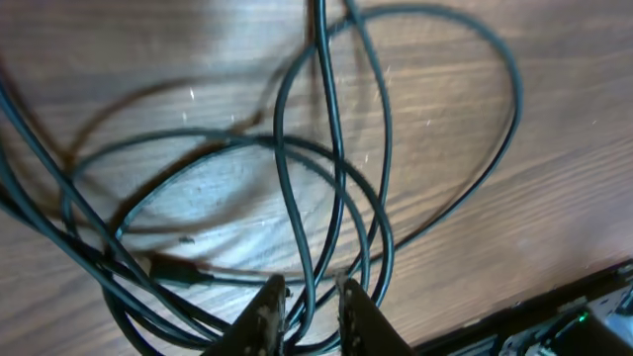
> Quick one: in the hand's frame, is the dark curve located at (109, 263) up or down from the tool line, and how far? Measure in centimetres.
In gripper coordinates, the vertical correction needed to align with the dark curve located at (109, 263) is 3.2 centimeters down.
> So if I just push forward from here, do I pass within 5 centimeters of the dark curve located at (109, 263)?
no
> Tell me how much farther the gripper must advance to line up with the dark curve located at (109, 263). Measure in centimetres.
Along the tool axis, the dark curve located at (109, 263) sits beyond the tool tip by 4.9 centimeters.
